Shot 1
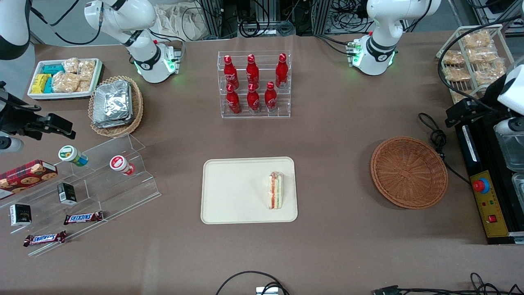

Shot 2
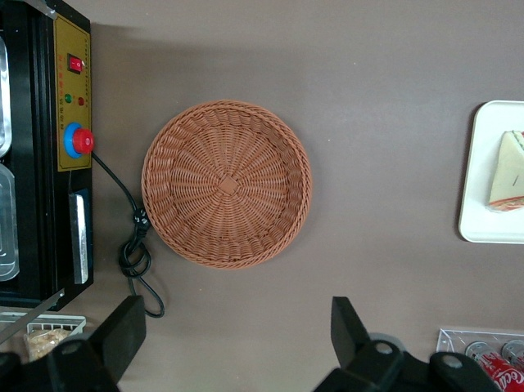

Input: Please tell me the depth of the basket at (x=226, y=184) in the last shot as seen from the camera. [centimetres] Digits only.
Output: 58.3
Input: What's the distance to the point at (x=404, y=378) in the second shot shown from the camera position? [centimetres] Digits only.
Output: 9.7
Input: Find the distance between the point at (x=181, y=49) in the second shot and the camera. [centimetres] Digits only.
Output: 56.2
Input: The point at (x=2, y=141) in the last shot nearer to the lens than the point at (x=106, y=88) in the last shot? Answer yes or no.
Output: Yes
